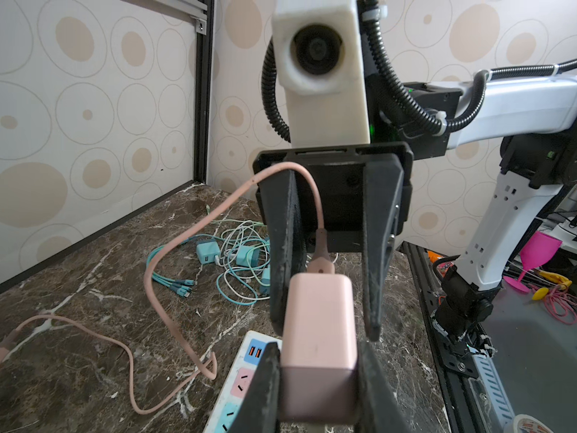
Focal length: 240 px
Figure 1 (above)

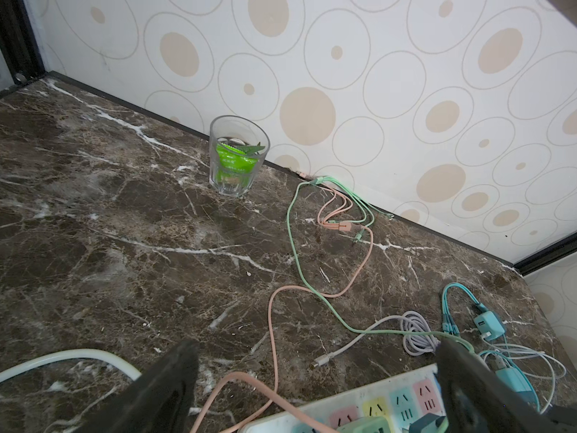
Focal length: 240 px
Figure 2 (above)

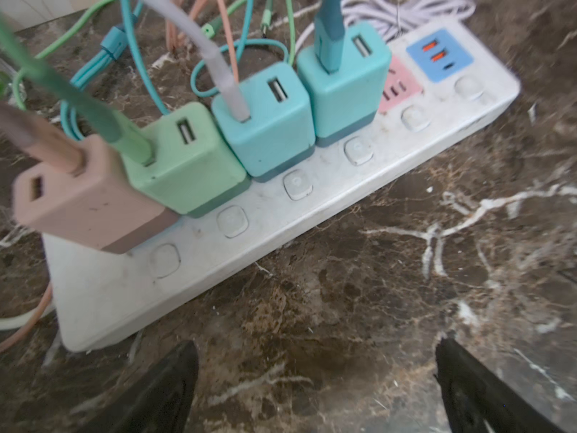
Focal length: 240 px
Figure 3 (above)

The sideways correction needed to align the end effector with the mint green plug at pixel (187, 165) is 2.1 inches to the left.
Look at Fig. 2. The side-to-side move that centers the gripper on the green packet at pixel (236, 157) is 4.4 inches to the left.
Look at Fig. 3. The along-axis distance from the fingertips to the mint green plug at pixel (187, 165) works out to 1.4 inches.
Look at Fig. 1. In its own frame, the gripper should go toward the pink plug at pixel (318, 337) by 0.0 inches to the right and 0.7 inches up.
